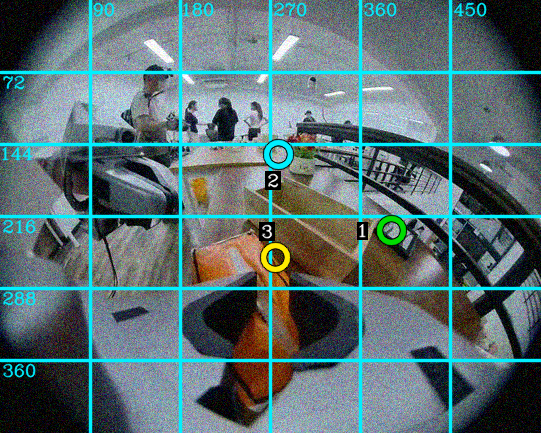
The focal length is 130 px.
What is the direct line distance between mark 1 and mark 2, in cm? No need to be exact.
It comes to 83 centimeters.
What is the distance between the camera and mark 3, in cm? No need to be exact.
That's 21 centimeters.
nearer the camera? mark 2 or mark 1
Mark 1, by the look of it.
